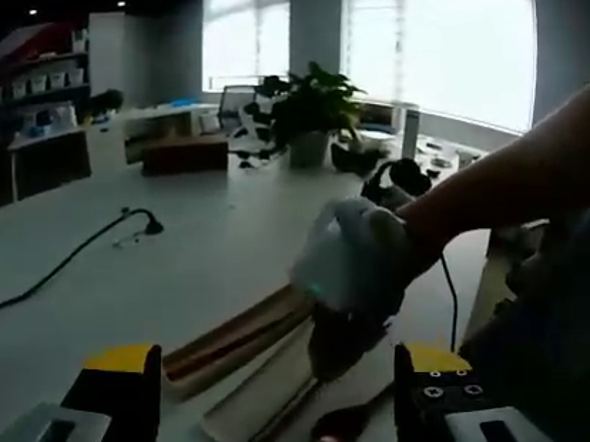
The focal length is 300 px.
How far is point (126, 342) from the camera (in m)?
0.326
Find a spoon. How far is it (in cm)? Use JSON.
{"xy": [338, 428], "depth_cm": 23.2}
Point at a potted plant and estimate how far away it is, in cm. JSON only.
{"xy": [314, 106], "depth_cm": 100.2}
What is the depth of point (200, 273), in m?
0.483
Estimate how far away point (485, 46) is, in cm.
184.2
